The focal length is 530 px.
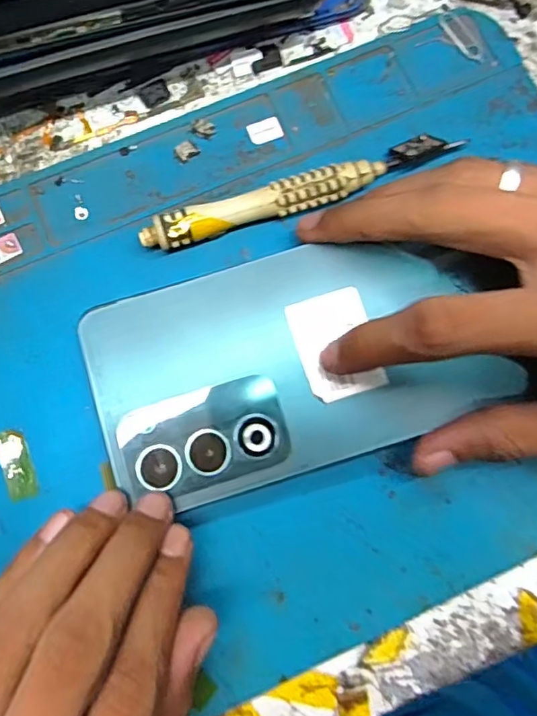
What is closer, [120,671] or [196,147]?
[120,671]

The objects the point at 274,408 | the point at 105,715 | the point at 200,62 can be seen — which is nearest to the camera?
the point at 105,715

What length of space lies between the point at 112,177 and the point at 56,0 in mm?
63

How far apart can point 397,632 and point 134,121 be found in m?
0.208

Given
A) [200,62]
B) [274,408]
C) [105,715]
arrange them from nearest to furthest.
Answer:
[105,715], [274,408], [200,62]

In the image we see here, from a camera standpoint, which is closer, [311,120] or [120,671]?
[120,671]

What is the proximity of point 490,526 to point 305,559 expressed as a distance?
0.214 ft

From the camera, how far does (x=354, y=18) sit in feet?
0.698

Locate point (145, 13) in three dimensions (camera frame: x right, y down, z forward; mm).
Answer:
(-40, -113, 161)

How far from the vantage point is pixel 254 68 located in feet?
0.673

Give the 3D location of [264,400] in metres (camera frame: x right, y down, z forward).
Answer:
(-0.002, 0.014, 0.182)

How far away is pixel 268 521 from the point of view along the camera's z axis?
0.192m

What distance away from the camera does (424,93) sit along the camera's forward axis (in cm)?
21.0

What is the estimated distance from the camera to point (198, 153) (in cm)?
19.9

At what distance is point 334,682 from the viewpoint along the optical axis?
18.9cm

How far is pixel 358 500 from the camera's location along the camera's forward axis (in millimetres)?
195

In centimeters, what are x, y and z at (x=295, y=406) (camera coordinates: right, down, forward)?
(0.8, 1.6, 18.3)

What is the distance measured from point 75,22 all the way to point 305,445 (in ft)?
0.513

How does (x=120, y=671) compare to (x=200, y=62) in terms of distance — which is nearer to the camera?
(x=120, y=671)

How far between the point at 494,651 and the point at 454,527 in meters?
0.040

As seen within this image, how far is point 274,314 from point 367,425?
49 mm

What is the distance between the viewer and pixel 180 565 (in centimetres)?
16.1

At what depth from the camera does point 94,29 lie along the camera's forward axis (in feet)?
0.527
